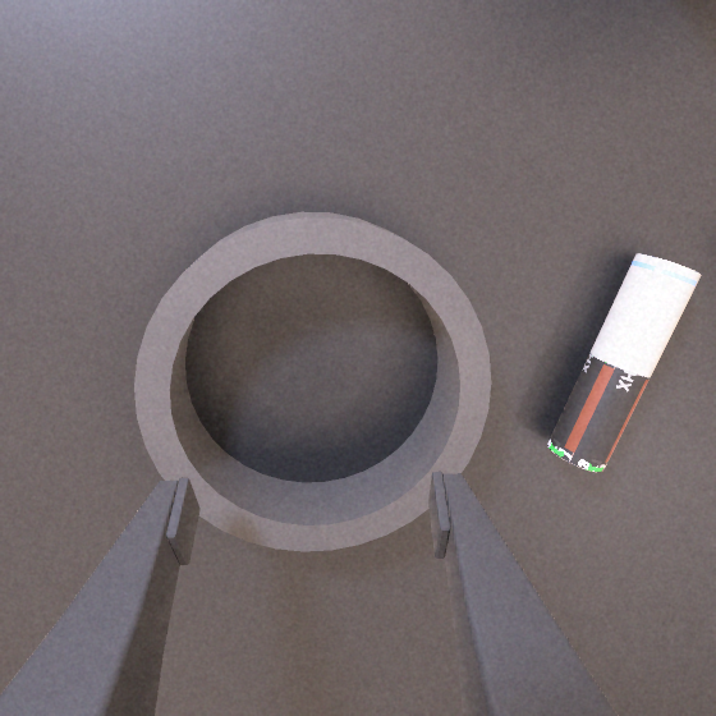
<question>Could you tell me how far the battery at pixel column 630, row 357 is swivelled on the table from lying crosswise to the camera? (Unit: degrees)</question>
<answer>71°</answer>
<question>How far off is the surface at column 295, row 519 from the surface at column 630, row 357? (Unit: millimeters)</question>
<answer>107mm</answer>
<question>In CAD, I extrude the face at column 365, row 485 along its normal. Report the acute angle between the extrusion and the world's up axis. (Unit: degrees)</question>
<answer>90°</answer>
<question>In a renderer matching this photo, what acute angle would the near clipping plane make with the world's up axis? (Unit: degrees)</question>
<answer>71°</answer>
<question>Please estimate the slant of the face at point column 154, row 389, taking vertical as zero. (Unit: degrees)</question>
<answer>90°</answer>
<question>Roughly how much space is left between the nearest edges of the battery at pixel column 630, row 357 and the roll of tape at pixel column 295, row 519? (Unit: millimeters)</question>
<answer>31mm</answer>
